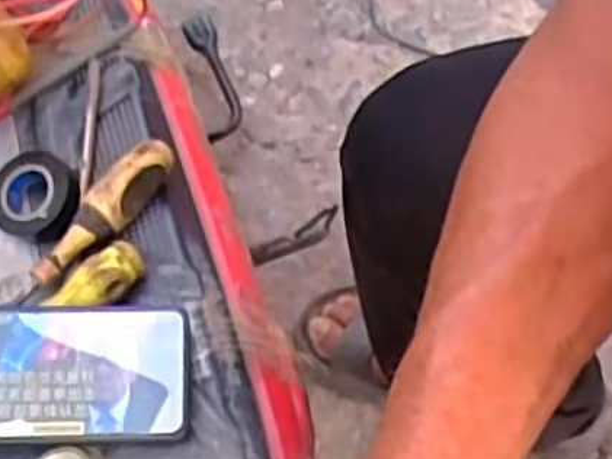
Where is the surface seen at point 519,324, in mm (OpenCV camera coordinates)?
(73, 33, 325)

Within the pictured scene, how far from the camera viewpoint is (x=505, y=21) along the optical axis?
1126mm

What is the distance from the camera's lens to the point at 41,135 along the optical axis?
653mm

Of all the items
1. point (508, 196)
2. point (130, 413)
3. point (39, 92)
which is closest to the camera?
point (508, 196)

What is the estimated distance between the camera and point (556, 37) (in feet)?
1.198

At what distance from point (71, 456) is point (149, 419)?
0.150 feet

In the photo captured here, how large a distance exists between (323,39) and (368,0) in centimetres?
10.6

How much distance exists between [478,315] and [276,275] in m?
0.649

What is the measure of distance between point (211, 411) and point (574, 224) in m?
0.264

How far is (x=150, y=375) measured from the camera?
523mm

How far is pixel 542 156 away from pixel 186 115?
1.232ft

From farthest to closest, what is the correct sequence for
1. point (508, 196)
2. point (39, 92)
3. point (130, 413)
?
1. point (39, 92)
2. point (130, 413)
3. point (508, 196)

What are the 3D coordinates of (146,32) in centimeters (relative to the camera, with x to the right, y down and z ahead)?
(-12.4, -15.3, 71.2)

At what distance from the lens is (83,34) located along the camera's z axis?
27.15 inches

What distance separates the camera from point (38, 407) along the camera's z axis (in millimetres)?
510

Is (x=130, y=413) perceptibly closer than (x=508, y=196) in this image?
No

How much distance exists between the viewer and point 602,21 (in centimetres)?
34.7

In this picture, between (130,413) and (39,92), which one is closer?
(130,413)

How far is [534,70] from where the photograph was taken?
14.33 inches

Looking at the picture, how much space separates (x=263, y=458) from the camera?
0.515m

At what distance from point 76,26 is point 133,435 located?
0.328 m

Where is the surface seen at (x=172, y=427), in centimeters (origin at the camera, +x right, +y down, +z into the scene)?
(-7.5, 11.0, 51.7)
